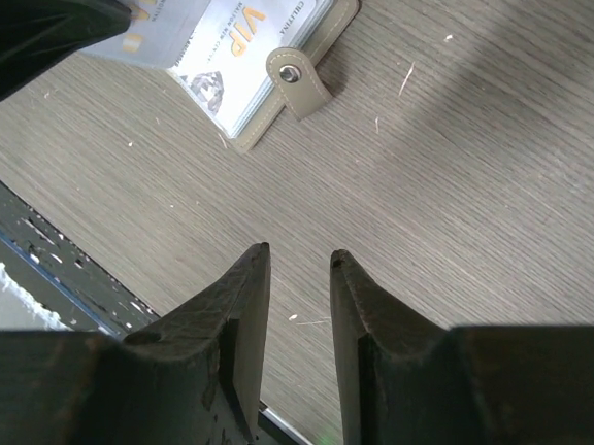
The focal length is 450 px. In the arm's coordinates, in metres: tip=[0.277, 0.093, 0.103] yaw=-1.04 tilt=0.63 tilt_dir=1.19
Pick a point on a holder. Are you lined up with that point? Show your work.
Holder: at (231, 33)
Spot straight below the gripper: (376, 173)
Offset right in the picture ~ -0.074 m
Offset up in the picture ~ 0.068 m
Picture right, in the arm's axes = (cos(yaw), sin(yaw)) = (cos(-1.04), sin(-1.04)) = (0.506, -0.862)
Picture up, in the arm's axes = (-sin(yaw), cos(yaw)) = (0.862, 0.506)
Move = offset right * picture right + offset up * picture up = -0.074 * (0.506, -0.862) + 0.068 * (0.862, 0.506) = (0.021, 0.098) m
New position = tip + move = (0.277, 0.093) + (0.021, 0.098) = (0.298, 0.191) m
Length of the move = sqrt(0.021**2 + 0.098**2) = 0.100 m
Lined up (within 0.02 m)? 0.100 >= 0.02, so no
